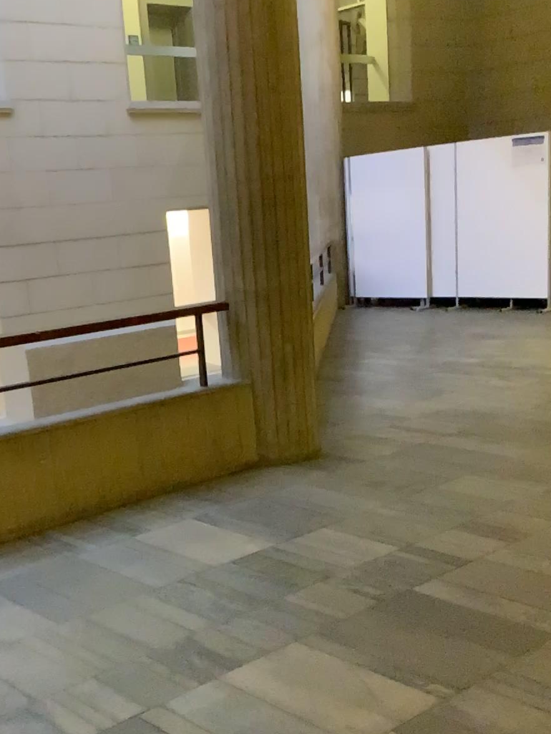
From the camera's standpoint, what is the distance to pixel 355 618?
3.41 meters

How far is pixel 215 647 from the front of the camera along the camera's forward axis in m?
3.26

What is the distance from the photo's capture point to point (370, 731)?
2661 millimetres

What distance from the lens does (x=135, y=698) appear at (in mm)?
2927

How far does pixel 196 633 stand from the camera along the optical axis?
3.38 m

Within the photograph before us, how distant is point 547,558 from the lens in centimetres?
388

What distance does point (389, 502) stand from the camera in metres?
4.73

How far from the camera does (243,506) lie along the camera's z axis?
4.80 meters

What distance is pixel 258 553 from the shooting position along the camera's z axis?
4145mm
